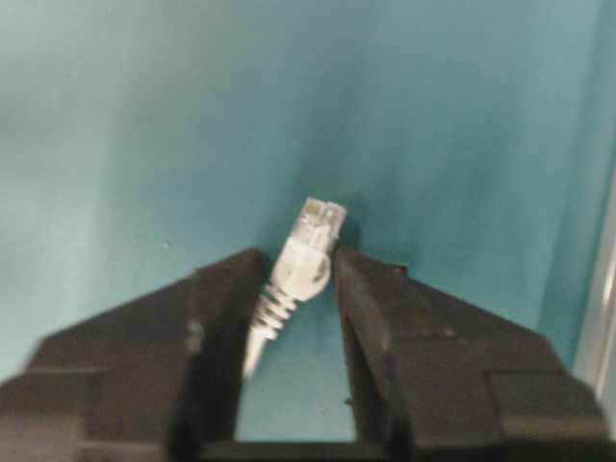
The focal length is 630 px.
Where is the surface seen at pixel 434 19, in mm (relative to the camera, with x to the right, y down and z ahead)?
(35, -60, 170)

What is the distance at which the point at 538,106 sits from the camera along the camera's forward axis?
0.555 ft

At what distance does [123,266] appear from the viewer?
0.571ft

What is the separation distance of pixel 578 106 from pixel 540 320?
0.059 m

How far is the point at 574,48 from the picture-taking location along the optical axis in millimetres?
169

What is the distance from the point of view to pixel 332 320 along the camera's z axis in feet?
0.562

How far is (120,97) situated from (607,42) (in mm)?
133

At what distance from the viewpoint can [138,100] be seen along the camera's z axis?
0.567ft

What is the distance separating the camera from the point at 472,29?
0.169m

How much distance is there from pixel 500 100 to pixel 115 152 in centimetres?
10.6

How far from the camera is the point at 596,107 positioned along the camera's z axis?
0.553ft

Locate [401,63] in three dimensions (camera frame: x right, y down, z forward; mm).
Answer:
(27, -48, 170)

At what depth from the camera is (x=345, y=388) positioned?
17.2 cm

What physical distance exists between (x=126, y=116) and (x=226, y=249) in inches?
1.81

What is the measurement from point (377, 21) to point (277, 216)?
0.060 metres

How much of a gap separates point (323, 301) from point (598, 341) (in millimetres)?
71

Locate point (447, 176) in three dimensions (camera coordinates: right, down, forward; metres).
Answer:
(0.039, -0.017, 0.170)

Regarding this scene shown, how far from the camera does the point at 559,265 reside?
0.169m
